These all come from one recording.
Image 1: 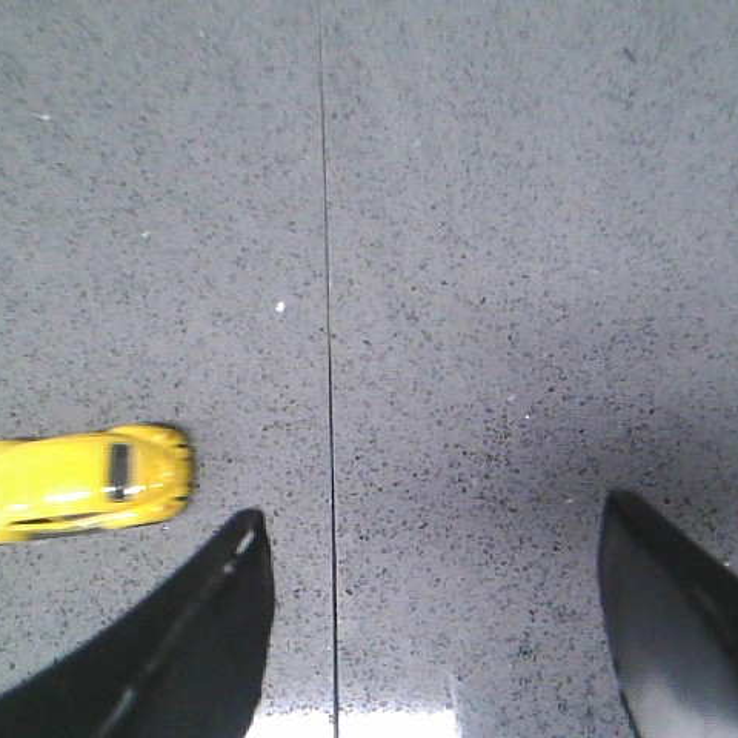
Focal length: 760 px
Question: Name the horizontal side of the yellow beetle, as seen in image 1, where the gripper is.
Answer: right

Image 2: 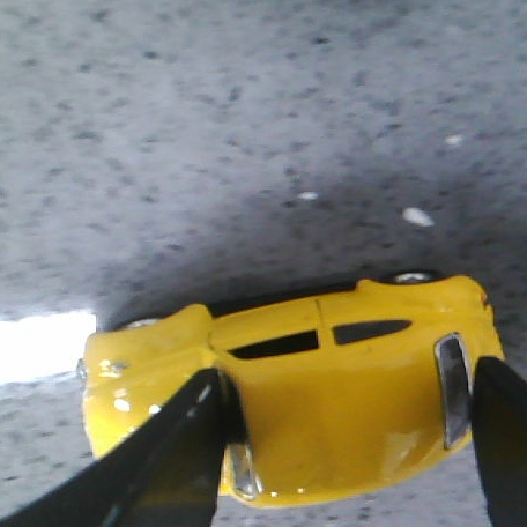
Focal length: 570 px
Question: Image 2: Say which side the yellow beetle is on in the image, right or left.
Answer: right

